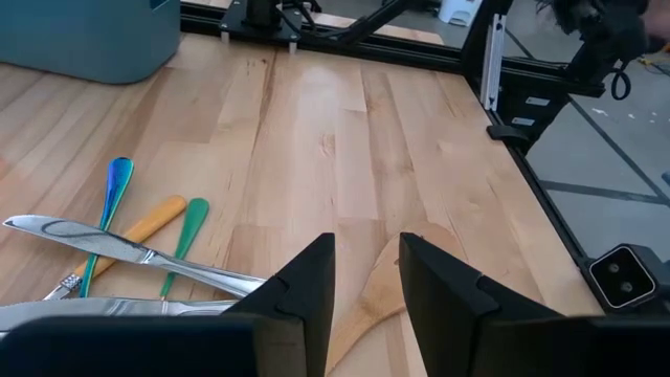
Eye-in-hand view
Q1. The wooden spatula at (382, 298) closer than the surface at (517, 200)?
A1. Yep.

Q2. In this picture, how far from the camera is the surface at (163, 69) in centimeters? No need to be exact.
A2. Approx. 45cm.

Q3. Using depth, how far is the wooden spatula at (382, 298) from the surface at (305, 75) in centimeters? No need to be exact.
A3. Approx. 36cm.

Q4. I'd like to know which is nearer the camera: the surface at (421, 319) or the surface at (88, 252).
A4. The surface at (421, 319).

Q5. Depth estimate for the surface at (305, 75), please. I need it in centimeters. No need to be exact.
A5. Approx. 51cm.

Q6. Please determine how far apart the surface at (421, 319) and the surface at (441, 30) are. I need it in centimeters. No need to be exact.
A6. Approx. 385cm.

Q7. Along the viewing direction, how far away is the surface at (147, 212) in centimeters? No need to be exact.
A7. Approx. 29cm.

